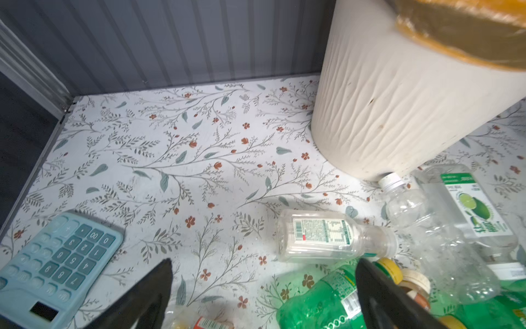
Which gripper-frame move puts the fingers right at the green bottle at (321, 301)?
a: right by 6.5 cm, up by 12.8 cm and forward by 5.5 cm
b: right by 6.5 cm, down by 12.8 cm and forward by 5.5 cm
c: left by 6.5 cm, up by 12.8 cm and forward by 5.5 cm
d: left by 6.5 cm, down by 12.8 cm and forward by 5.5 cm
b
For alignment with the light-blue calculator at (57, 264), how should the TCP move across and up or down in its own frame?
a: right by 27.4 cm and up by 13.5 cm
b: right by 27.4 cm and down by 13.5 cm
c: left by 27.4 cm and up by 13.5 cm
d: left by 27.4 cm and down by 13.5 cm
d
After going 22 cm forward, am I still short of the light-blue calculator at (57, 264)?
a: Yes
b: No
b
